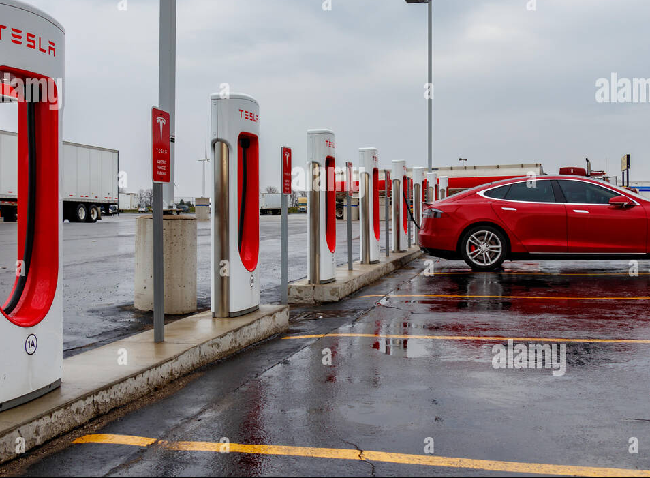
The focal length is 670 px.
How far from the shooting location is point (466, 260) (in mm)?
11483

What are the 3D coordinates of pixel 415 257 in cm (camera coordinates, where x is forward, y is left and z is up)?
(1567, -213, -43)

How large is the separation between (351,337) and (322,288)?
236 centimetres

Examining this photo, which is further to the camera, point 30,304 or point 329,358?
point 329,358

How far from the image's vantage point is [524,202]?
1107 cm

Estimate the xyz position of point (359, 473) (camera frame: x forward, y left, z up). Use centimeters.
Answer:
(326, -17, -113)

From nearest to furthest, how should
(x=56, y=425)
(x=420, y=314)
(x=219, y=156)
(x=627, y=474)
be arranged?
(x=627, y=474), (x=56, y=425), (x=219, y=156), (x=420, y=314)

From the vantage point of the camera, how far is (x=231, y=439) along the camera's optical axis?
12.3ft

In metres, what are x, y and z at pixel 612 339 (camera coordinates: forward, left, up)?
(6.18, -2.65, -0.92)

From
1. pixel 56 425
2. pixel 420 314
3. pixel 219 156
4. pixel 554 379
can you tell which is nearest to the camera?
pixel 56 425

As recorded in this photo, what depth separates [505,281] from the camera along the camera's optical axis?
10446 mm

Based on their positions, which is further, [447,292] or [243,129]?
[447,292]

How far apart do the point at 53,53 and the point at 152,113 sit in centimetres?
113

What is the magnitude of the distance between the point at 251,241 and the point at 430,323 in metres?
2.11

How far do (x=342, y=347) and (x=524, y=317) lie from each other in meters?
2.42

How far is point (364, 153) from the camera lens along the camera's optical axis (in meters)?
11.9

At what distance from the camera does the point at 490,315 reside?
7580mm

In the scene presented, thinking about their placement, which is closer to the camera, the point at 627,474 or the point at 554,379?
the point at 627,474

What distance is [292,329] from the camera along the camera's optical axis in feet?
23.5

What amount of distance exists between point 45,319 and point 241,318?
257 cm

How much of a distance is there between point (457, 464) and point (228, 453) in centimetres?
117

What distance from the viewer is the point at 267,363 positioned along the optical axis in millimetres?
5532

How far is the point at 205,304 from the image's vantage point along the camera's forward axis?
8382mm
